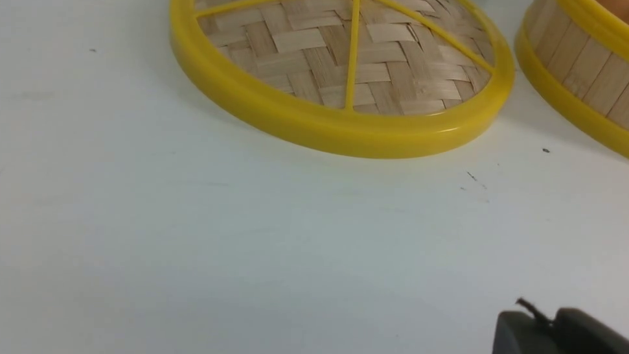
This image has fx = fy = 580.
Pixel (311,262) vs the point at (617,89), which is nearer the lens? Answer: pixel (311,262)
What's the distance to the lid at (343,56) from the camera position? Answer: roughly 13.0 inches
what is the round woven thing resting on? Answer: a white surface, likely a tabletop
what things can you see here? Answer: a round yellow-rimmed woven piece, part of a woven container with yellow trim, a white surface and a dark gripper tip.
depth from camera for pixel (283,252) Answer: roughly 10.0 inches
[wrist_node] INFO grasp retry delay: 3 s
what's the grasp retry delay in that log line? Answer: the grasp retry delay is 3 s.
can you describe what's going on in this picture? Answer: a pale, slightly marked surface fills most of the view, with a round woven piece with a yellow rim lying near the top. part of another woven item with yellow edging shows in the top right corner. something dark, probably the gripper's tip, pokes in at the bottom right.
